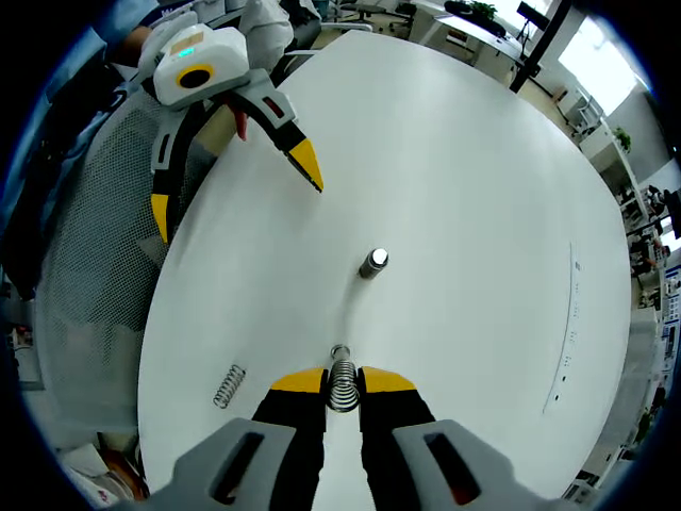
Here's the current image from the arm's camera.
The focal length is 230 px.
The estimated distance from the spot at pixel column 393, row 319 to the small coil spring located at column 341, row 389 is 123 millimetres.
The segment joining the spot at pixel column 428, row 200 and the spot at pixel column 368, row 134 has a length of 114 millimetres.
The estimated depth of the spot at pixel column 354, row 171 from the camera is 237 millimetres.
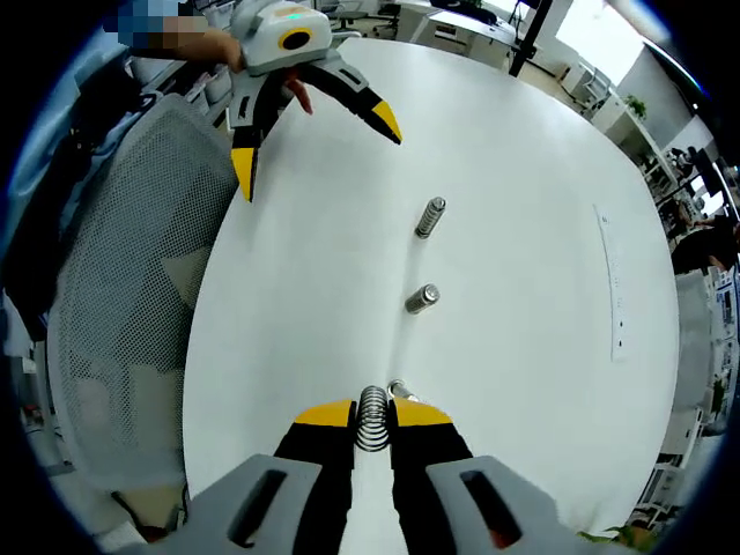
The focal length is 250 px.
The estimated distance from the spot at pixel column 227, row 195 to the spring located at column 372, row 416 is 309 millimetres.
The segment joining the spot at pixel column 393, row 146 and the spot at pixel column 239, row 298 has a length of 256 millimetres.
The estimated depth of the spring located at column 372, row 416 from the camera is 107 millimetres.
